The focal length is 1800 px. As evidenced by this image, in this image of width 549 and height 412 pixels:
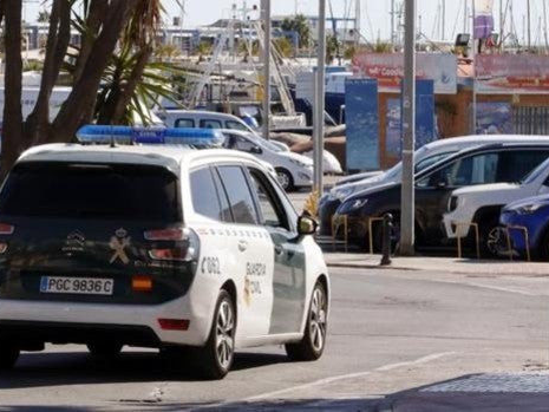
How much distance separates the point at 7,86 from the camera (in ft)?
62.7

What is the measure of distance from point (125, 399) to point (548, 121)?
42081 mm

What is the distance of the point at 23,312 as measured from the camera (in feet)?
42.8

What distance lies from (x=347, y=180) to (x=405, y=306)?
1512 centimetres

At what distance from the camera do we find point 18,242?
13.1m

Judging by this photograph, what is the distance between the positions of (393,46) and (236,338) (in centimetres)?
6568

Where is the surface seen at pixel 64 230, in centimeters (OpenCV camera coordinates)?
(-152, 18, 1308)

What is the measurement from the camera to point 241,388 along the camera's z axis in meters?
13.1

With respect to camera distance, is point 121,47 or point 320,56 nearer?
point 121,47

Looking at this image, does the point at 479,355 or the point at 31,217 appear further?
the point at 479,355

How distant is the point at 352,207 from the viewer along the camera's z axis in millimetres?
32228

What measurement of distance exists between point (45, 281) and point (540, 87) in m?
41.4

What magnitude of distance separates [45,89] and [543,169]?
45.9 ft

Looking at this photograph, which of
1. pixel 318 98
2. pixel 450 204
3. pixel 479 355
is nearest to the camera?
pixel 479 355

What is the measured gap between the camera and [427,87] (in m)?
49.1

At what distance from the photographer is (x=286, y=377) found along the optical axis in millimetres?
14227

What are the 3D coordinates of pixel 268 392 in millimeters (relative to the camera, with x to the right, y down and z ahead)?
(-42, 1336, 12922)

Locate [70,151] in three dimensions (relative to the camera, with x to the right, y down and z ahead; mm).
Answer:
(-1533, -408, 13530)

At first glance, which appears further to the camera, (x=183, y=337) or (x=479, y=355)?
(x=479, y=355)

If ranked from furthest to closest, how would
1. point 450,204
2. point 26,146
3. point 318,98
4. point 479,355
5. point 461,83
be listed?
1. point 461,83
2. point 318,98
3. point 450,204
4. point 26,146
5. point 479,355

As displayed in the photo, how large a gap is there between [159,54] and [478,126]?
30285 millimetres

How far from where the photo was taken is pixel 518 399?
11.8 metres

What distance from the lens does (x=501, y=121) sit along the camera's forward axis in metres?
52.9
